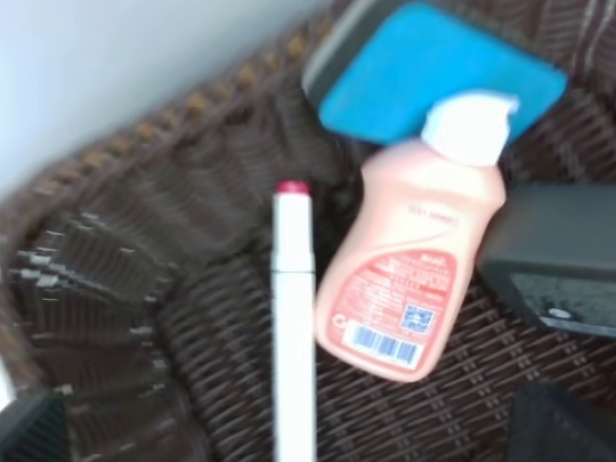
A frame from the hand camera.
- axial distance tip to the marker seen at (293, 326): 14.5 centimeters
